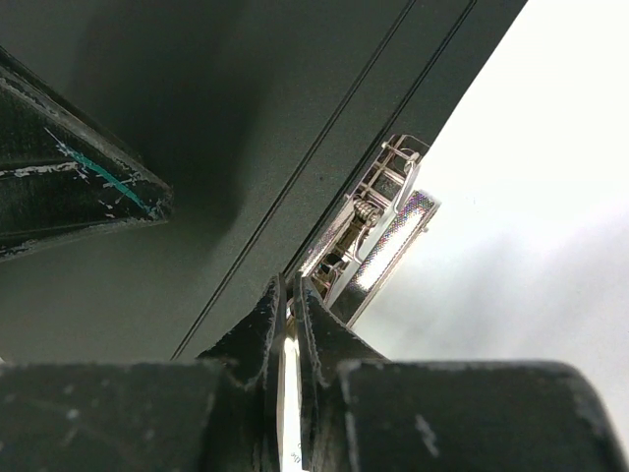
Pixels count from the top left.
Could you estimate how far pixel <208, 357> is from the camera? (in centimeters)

Roughly 7.9 centimeters from the viewpoint.

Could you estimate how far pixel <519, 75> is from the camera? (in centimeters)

Roughly 14.9 centimeters from the viewpoint.

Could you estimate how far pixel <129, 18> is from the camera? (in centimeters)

Roughly 19.9 centimeters from the viewpoint.

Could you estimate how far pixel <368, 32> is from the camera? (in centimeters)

Roughly 16.5 centimeters from the viewpoint.

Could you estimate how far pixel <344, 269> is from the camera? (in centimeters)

Roughly 16.2 centimeters from the viewpoint.

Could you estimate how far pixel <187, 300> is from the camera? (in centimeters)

Roughly 18.3 centimeters from the viewpoint.

